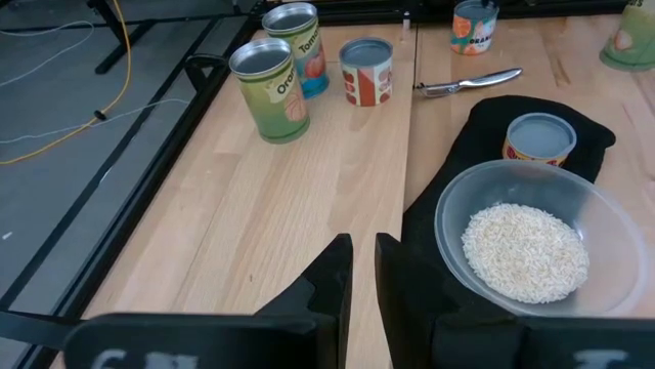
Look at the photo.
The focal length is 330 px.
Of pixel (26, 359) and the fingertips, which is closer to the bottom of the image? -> pixel (26, 359)
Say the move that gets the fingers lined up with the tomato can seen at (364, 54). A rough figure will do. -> right: 30 millimeters; up: 70 millimeters
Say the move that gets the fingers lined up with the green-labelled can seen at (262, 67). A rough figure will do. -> left: 86 millimeters; up: 56 millimeters
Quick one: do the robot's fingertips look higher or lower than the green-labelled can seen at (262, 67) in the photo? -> lower
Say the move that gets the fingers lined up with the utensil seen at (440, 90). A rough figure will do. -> right: 146 millimeters; up: 25 millimeters
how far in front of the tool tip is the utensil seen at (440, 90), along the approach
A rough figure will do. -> 397 millimeters
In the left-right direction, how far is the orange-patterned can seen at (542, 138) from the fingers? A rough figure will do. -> right: 214 millimeters
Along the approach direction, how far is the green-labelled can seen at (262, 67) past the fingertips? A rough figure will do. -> 290 millimeters
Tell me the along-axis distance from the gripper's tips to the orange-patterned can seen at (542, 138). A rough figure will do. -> 248 millimeters
